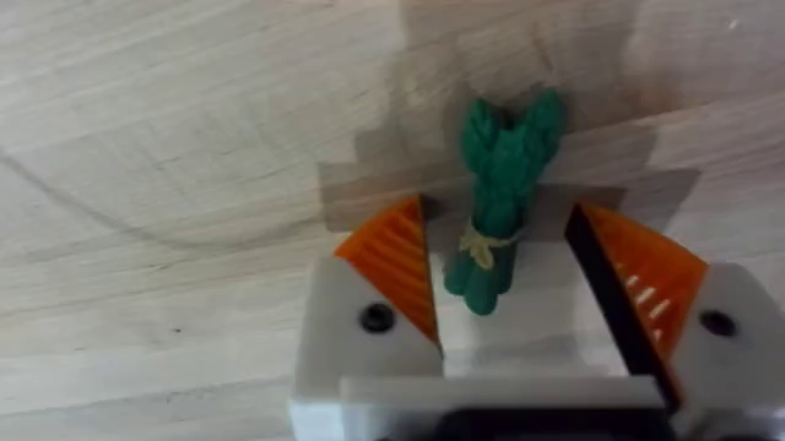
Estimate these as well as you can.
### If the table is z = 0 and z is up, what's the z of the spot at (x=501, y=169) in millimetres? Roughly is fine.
21

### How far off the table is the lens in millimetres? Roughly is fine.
155

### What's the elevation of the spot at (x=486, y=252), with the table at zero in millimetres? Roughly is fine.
19

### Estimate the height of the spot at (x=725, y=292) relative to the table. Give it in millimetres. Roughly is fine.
79

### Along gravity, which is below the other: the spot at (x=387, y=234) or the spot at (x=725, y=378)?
spot at (x=387, y=234)

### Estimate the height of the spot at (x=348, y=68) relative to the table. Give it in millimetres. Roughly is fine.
0

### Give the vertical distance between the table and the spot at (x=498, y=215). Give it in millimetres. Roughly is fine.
22

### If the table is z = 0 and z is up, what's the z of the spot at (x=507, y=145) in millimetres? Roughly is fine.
19

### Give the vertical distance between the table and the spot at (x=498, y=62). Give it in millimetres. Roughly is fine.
0

